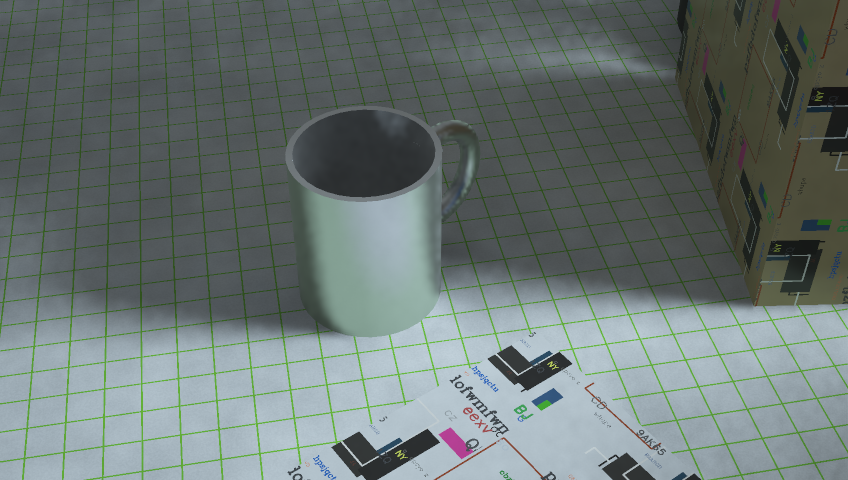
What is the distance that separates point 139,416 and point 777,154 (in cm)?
29.9

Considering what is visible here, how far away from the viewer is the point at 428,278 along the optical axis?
522 millimetres

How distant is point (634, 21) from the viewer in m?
0.730

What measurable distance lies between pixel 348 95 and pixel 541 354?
226mm

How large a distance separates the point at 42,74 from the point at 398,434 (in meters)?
0.349

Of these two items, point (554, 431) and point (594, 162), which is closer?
point (554, 431)

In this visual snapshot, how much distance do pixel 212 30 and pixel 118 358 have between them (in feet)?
0.912

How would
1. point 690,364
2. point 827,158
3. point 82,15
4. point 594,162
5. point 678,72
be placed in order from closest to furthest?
point 827,158
point 690,364
point 594,162
point 678,72
point 82,15

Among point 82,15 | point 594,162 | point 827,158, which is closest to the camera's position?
point 827,158

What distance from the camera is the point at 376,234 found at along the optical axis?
485mm

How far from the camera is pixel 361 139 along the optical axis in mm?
531

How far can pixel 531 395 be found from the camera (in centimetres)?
50.0

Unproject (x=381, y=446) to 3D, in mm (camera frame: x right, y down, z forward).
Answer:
(-18, 87, 480)

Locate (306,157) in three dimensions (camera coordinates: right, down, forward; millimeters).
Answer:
(-53, -37, 518)

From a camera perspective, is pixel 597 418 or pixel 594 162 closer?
pixel 597 418

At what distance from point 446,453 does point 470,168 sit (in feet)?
0.480

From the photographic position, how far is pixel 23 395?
501mm

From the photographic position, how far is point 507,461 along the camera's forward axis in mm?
474

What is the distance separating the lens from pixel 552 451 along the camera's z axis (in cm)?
47.7

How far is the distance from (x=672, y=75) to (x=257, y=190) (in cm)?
26.0

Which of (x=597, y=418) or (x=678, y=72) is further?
(x=678, y=72)

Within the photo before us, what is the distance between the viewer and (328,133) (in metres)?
0.522

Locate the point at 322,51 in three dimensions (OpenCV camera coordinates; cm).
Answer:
(-6.3, -11.6, 70.5)
